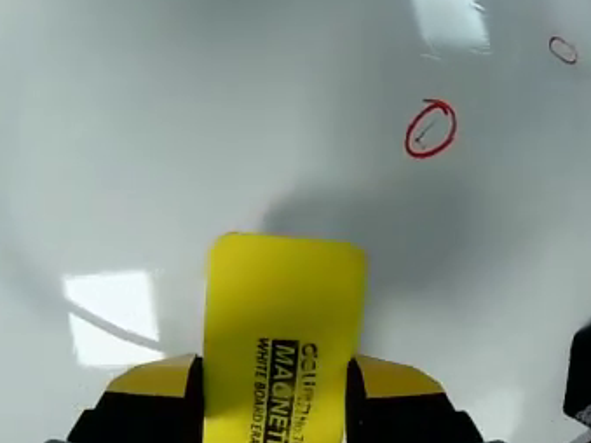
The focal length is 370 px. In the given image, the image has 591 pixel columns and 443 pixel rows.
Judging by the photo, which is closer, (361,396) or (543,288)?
(361,396)

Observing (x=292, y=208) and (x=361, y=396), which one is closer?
(x=361, y=396)

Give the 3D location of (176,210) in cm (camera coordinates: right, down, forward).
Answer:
(-5.6, -0.5, 16.8)

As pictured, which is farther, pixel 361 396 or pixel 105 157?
pixel 105 157

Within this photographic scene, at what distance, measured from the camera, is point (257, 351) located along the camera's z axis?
0.320 feet

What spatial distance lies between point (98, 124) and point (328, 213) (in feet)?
0.41

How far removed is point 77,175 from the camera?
162 mm

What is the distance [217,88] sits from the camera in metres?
0.17

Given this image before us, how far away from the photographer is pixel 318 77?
0.578 ft

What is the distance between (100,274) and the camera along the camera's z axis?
16.4cm

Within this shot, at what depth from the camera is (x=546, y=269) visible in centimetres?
19.3

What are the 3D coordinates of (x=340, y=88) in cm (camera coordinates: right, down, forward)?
(2.4, -6.8, 17.8)

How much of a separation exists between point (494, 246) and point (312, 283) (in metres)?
0.14

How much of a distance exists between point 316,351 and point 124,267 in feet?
0.37

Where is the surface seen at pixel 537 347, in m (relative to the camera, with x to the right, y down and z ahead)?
(0.159, 0.084, 0.193)

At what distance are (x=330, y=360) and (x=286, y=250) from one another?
1.35 inches

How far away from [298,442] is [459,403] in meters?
0.14

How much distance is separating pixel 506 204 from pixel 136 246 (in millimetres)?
202

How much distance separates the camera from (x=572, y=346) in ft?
0.65

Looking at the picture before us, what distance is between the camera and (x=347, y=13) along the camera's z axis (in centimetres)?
17.9

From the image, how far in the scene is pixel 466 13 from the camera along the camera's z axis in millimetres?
188
